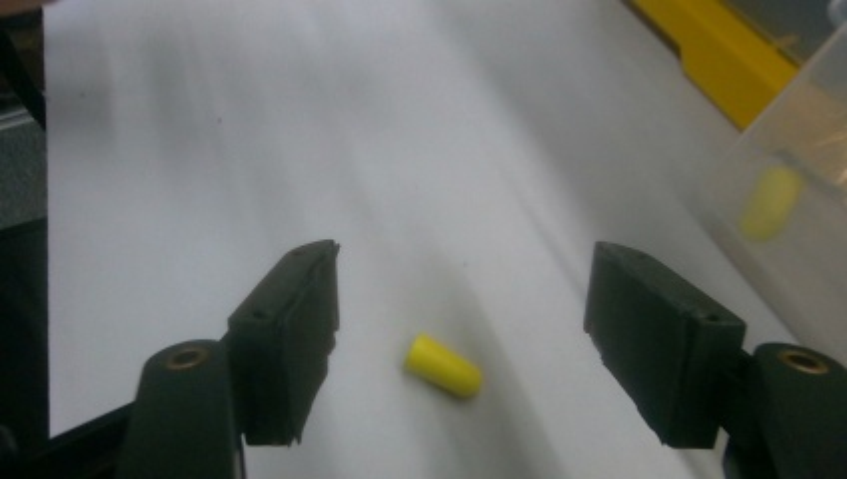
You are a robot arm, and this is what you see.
Query: I need the length of the small yellow foam earplug at pixel 434,362. (Unit: mm)
Result: approximately 25 mm
Query: Could you tell me the width of the small yellow foam earplug at pixel 434,362, in mm?
Result: approximately 11 mm
Query: Give me the range from the camera to the small yellow foam earplug at pixel 434,362. (Unit: mm)
Result: approximately 133 mm
